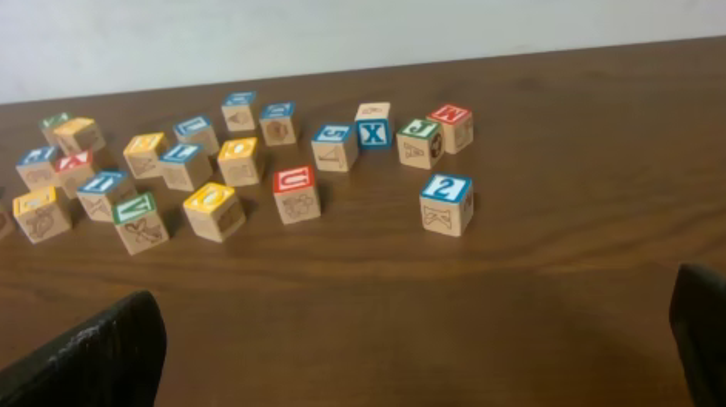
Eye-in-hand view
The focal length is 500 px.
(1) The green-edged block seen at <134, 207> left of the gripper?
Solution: yep
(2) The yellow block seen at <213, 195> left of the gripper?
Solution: yep
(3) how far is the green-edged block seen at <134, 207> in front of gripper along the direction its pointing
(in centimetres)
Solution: Along the tool axis, the green-edged block seen at <134, 207> sits beyond the tool tip by 24.6 centimetres.
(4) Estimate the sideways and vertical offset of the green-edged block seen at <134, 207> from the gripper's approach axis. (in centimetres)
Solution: In the gripper frame, pointing the fingers straight at the green-edged block seen at <134, 207> calls for a shift of 20.2 centimetres left and 12.9 centimetres down.
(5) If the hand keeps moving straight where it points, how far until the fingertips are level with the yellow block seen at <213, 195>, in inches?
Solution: The fingertips would draw level with the yellow block seen at <213, 195> after a forward move of 10.0 inches.
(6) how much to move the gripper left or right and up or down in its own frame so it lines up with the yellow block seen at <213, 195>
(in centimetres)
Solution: The sideways and vertical offset from the gripper's axis to the yellow block seen at <213, 195> is 14.4 centimetres left and 12.2 centimetres down.
